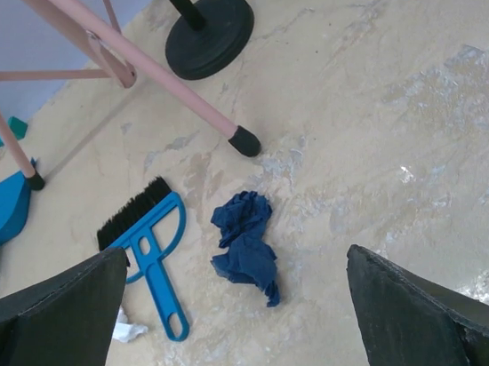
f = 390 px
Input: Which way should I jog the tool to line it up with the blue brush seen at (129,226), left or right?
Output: left
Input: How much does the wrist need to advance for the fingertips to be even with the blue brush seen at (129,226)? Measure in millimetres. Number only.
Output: 168
